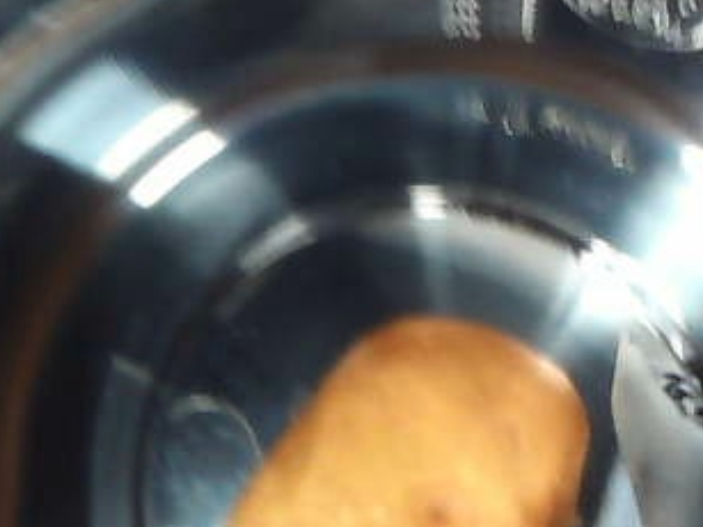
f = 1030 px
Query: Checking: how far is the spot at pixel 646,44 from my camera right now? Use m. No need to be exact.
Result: Around 0.18 meters.
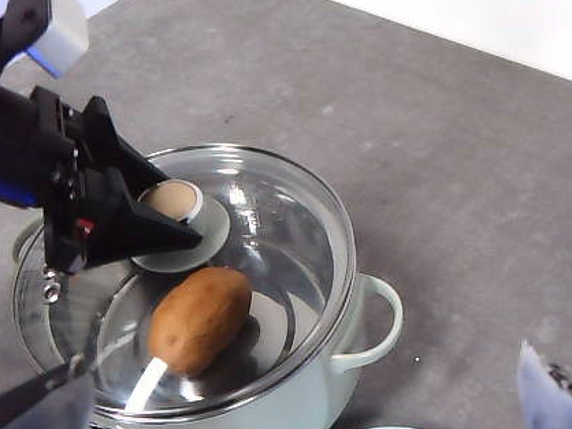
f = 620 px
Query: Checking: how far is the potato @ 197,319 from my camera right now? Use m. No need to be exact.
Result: Around 0.45 meters.
